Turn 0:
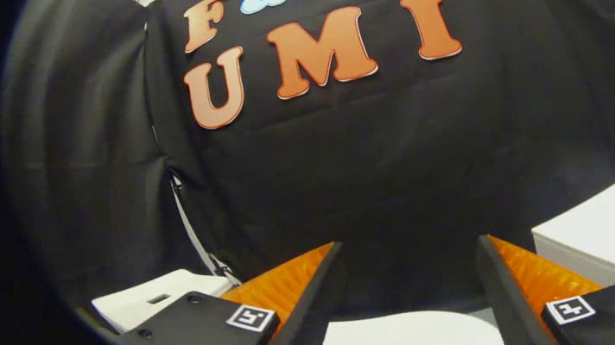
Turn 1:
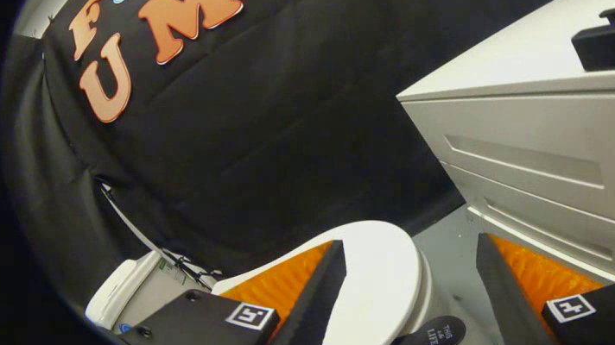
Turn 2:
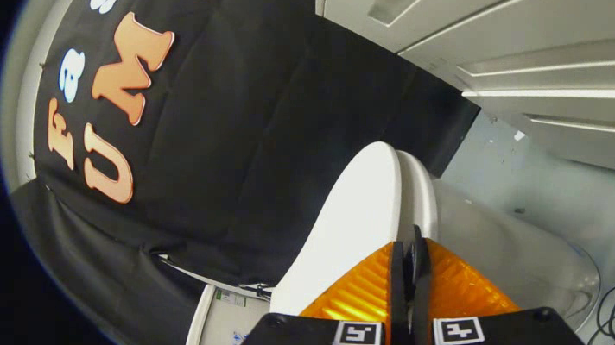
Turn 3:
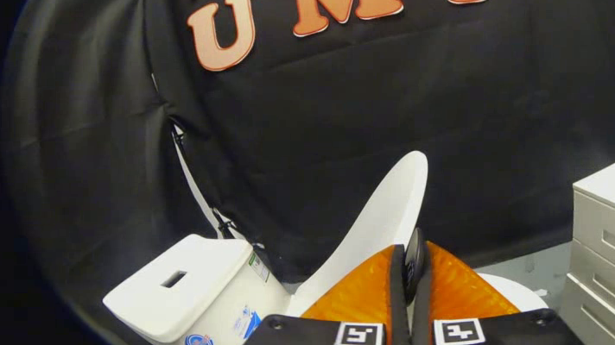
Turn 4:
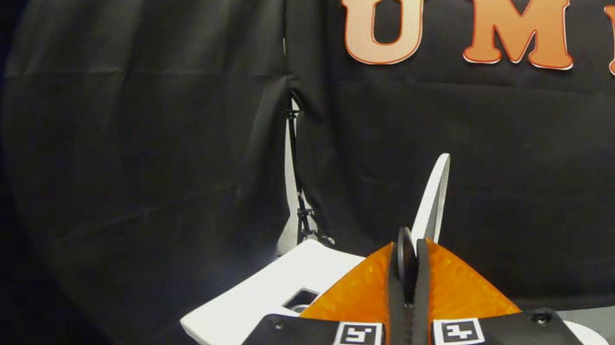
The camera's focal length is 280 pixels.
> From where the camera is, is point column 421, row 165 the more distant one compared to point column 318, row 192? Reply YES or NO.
NO
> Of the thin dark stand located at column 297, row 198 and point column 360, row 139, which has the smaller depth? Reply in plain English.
Point column 360, row 139 is closest.
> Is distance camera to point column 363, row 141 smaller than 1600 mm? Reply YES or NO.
YES
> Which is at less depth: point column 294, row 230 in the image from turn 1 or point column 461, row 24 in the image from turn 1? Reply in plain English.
Point column 461, row 24 in the image from turn 1 is nearer the lens.
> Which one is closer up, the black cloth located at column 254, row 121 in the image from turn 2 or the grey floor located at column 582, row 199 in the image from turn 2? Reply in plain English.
The closer one is the grey floor.
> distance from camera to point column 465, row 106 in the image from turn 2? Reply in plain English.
Roughly 989 mm from the viewpoint.
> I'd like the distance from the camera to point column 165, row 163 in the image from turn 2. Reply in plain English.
Around 1090 mm.
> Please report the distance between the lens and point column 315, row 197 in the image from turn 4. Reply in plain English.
It's 1297 mm away.
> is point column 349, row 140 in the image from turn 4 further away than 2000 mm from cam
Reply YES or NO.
NO
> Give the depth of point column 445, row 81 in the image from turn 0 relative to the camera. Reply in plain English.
Approximately 864 mm.
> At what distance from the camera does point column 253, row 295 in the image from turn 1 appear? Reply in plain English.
I'd estimate 112 mm.
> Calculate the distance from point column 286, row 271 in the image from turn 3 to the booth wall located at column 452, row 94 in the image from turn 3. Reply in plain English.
About 1243 mm.
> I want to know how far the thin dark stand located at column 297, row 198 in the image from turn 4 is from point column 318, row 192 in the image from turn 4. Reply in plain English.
About 101 mm.
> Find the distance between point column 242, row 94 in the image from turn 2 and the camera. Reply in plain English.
I'd say 958 mm.
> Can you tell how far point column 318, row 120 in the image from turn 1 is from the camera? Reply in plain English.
Point column 318, row 120 in the image from turn 1 sits about 983 mm away.
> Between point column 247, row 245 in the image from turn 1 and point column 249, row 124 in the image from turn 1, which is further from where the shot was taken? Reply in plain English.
Point column 247, row 245 in the image from turn 1 is the farther one.
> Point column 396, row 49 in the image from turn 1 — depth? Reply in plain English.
About 879 mm from the camera.
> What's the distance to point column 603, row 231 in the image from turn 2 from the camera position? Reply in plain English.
Roughly 297 mm from the viewpoint.
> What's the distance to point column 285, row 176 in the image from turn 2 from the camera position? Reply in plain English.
I'd say 1136 mm.
